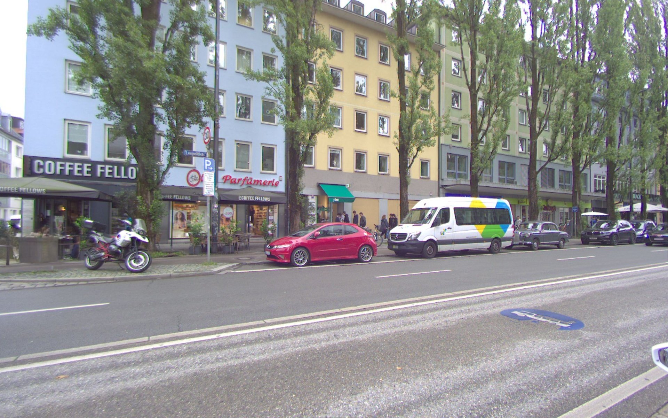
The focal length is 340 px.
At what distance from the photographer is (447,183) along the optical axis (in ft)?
98.3

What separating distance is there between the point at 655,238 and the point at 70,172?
3468 cm

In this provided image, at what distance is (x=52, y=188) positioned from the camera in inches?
463

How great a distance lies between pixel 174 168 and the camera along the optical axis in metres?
19.8

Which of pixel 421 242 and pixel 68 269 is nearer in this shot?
pixel 68 269

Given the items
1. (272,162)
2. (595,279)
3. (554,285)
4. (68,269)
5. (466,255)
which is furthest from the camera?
(272,162)

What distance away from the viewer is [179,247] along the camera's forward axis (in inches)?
620

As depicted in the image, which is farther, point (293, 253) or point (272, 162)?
point (272, 162)

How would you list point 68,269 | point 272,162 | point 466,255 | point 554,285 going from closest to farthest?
point 554,285 → point 68,269 → point 466,255 → point 272,162

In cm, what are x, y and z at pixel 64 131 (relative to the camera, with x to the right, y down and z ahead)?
(-1374, -390, 1731)

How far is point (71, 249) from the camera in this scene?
482 inches

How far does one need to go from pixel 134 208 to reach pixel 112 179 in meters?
6.20

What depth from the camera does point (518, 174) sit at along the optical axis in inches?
1432

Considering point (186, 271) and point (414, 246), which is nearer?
point (186, 271)

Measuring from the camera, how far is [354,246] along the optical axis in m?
12.5

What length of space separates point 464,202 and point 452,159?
1719cm

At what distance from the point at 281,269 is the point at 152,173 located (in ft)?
24.4

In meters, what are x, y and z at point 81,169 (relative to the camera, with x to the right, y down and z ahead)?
(-13.05, -2.08, 17.50)

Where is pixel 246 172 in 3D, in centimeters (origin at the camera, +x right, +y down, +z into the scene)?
(-578, -236, 2186)

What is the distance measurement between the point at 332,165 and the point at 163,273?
17322 millimetres

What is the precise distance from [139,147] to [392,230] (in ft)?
34.9

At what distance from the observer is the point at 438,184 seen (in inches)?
1195

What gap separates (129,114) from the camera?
12.3 metres
